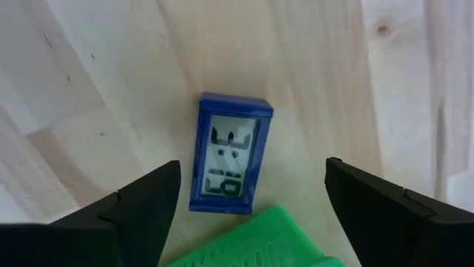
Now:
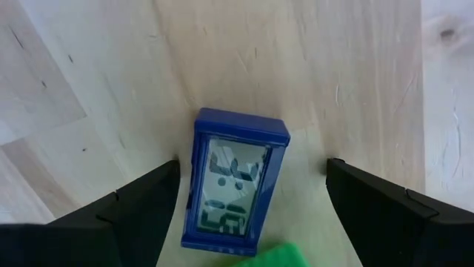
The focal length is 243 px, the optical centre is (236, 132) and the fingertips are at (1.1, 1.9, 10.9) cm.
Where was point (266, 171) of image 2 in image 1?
[256, 140]
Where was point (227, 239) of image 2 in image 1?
[227, 202]
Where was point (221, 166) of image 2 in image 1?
[220, 138]
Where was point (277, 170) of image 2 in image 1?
[265, 139]
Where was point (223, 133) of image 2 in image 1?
[222, 109]
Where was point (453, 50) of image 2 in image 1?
[388, 43]
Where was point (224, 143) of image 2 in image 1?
[223, 118]
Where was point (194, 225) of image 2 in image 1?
[199, 191]
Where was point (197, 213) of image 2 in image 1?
[202, 180]
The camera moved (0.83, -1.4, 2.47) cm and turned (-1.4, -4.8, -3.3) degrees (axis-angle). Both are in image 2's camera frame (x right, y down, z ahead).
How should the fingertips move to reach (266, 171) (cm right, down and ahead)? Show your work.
Same point in image 1: (256, 140)
Lens distortion: small
Corrected for the turn = (256, 140) rotated by (1.4, 4.8, 3.3) degrees = (276, 136)
Parallax in y = 136 - 171 = -35 px
Pixels from centre = 136 - 132 = 4 px
Depth = (focal length * move down - pixels from centre * move ahead) / parallax = (243 * (-1.4) - 4 * 2.47) / (-35) = (-340.2 - 9.88) / (-35) = -350.08 / (-35) = 10.0 cm
Right of the camera = (x - centre x) * depth / focal length = (266 - 236) * 10.0 / 243 = 1.2 cm
Down from the camera = (y - centre y) * depth / focal length = (171 - 132) * 10.0 / 243 = 1.6 cm
From the fingertips = (right, down, depth) - fingertips = (1.2, 1.6, 10.0) - (1.1, 1.9, 10.9) = (0.1, -0.3, -0.9) cm
Between the fingers? yes
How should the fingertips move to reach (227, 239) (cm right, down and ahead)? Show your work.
Same point in image 1: (227, 202)
Lens distortion: small
Corrected for the turn = (227, 202) rotated by (1.4, 4.8, 3.3) degrees = (244, 196)
Parallax in y = 196 - 239 = -43 px
Pixels from centre = 196 - 132 = 64 px
Depth = (focal length * move down - pixels from centre * move ahead) / parallax = (243 * (-1.4) - 64 * 2.47) / (-43) = (-340.2 - 158.08) / (-43) = -498.28 / (-43) = 11.6 cm
Right of the camera = (x - centre x) * depth / focal length = (227 - 236) * 11.6 / 243 = -0.4 cm
Down from the camera = (y - centre y) * depth / focal length = (239 - 132) * 11.6 / 243 = 5.1 cm
From the fingertips = (right, down, depth) - fingertips = (-0.4, 5.1, 11.6) - (1.1, 1.9, 10.9) = (-1.5, 3.2, 0.7) cm
Between the fingers? no
